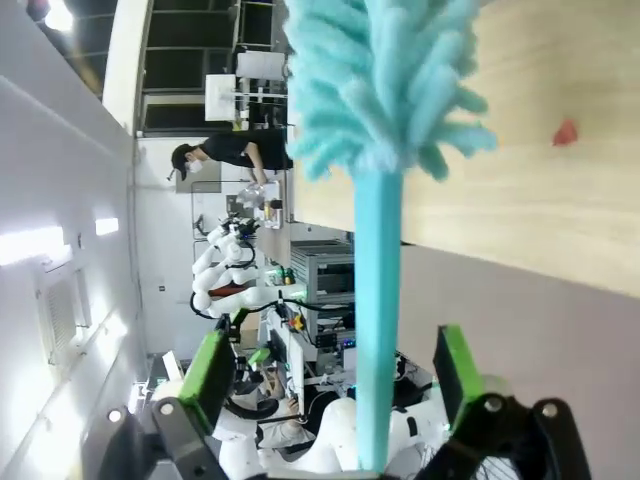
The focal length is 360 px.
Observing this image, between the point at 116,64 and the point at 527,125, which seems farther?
the point at 116,64

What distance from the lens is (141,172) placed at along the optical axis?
556.9 cm

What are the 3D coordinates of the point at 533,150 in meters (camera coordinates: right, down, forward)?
(0.142, -0.064, 0.203)

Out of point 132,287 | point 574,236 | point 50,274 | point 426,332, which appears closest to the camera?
point 574,236

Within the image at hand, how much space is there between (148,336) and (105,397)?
9.415ft

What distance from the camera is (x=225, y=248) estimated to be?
2375 millimetres

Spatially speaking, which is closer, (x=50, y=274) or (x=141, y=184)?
(x=50, y=274)

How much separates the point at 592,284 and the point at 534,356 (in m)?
0.487

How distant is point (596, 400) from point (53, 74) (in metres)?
3.753

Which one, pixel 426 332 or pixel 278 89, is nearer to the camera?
pixel 426 332

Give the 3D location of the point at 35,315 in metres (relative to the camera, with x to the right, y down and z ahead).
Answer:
(-2.051, 0.489, 2.002)

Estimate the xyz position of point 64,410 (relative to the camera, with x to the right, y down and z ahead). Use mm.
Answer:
(-1974, 1261, 2093)

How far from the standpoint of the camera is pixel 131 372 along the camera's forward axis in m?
4.619

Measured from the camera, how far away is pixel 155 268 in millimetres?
5883

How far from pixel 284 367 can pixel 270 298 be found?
739 mm

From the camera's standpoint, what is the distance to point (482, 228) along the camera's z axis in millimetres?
257

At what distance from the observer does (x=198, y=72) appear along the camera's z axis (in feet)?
17.764

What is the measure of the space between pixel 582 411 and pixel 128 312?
571.1 centimetres

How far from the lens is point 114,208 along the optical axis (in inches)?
179.10

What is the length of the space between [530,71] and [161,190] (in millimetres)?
6274

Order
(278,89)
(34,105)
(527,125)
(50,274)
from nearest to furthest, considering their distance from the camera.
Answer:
(527,125) → (34,105) → (50,274) → (278,89)

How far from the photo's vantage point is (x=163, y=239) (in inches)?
230.25

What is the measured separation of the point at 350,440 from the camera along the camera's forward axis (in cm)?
80.4
